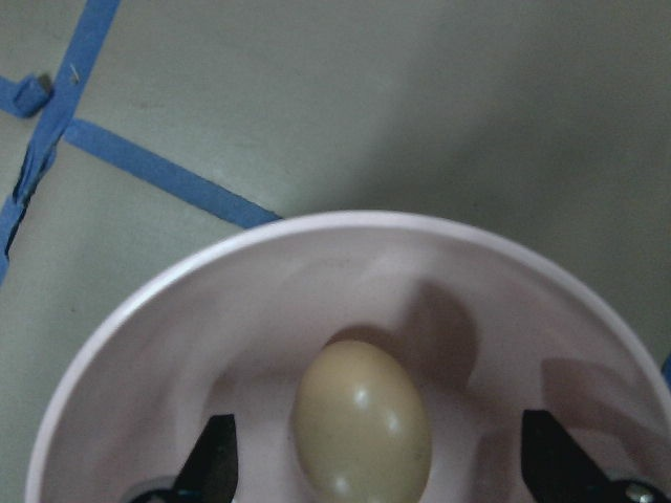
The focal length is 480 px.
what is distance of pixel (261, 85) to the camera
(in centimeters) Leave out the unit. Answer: 16.3
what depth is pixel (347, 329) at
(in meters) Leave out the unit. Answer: 0.167
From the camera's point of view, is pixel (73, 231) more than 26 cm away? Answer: No
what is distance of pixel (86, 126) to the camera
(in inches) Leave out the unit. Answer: 6.5
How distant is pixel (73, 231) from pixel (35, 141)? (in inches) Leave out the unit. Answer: 1.3
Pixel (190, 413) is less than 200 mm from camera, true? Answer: Yes
